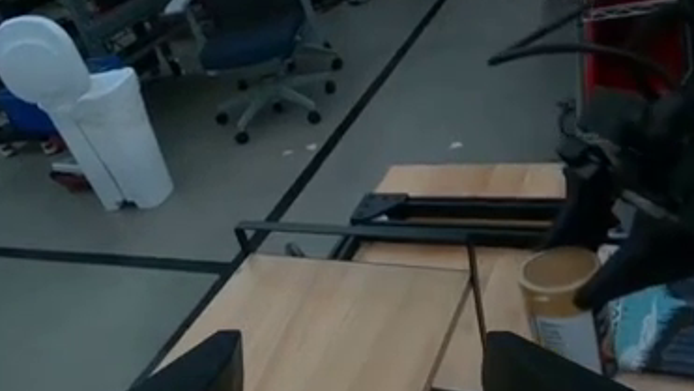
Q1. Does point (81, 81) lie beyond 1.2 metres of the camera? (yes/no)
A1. Yes.

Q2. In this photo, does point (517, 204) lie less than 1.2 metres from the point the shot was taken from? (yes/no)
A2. Yes.

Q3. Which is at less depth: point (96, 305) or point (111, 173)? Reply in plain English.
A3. From the camera's viewpoint, the closer of point (96, 305) and point (111, 173) is point (96, 305).

